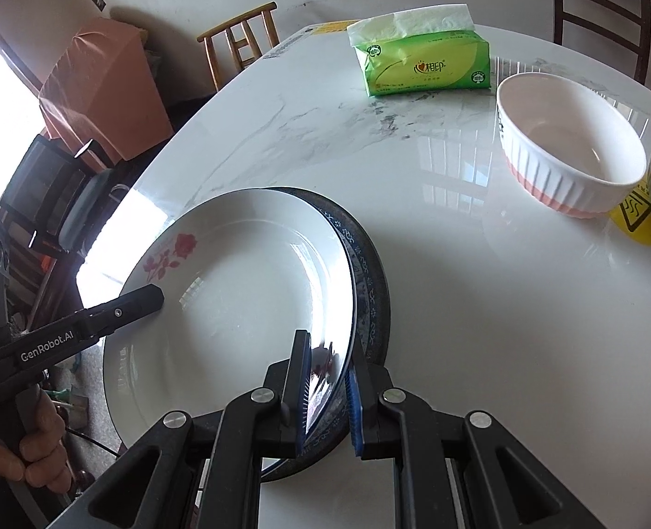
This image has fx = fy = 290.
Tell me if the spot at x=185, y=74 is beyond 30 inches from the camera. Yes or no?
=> Yes.
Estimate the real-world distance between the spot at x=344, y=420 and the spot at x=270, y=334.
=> ~2.5 inches.
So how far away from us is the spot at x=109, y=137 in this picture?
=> ~51.6 inches.
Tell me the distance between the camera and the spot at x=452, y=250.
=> ~6.6 inches.
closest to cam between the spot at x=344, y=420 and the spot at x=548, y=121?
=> The spot at x=344, y=420.
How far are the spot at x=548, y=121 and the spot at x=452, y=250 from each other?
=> ~5.4 inches.
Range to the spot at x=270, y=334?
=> ~6.0 inches.
